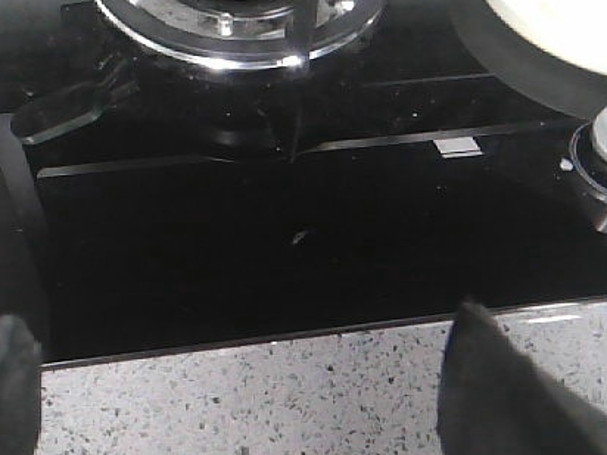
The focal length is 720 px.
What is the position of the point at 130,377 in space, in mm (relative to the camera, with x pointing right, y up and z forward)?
(-68, -59, 283)

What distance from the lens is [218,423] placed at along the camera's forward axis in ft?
0.909

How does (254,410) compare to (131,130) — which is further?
(131,130)

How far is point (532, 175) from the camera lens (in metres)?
0.359

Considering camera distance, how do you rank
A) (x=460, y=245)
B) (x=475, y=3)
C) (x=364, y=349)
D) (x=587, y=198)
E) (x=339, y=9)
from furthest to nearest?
(x=475, y=3), (x=339, y=9), (x=587, y=198), (x=460, y=245), (x=364, y=349)

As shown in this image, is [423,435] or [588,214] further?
[588,214]

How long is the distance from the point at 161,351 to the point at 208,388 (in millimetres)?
24

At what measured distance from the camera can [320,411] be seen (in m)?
0.285

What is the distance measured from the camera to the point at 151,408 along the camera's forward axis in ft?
0.910

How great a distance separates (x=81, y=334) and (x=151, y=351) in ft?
0.095

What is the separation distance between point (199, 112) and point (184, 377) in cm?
14.1

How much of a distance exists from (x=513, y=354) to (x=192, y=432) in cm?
19.9

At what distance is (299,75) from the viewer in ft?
1.254

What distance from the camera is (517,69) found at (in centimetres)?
40.1

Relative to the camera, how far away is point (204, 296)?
0.304m

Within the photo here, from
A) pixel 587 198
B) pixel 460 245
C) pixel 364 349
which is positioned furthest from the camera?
pixel 587 198

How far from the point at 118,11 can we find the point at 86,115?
0.067 metres

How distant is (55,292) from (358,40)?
0.215m

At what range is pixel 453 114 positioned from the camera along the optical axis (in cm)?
37.8

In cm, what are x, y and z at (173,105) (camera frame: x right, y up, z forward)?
(-6.6, 6.2, 36.3)

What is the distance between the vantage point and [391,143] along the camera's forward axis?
1.190 feet

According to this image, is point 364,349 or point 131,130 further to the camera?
point 131,130

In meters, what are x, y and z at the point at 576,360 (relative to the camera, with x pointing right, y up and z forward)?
(0.112, -0.054, 0.308)
